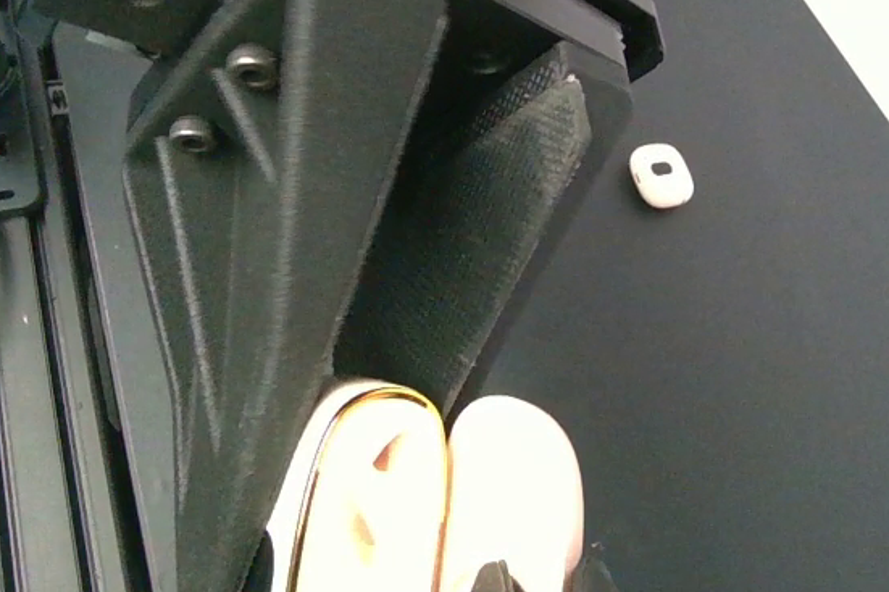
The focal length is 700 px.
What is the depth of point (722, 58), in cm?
67.5
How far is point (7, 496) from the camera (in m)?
0.339
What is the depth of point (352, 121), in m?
0.088
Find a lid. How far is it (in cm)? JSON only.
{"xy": [520, 481], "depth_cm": 10.6}
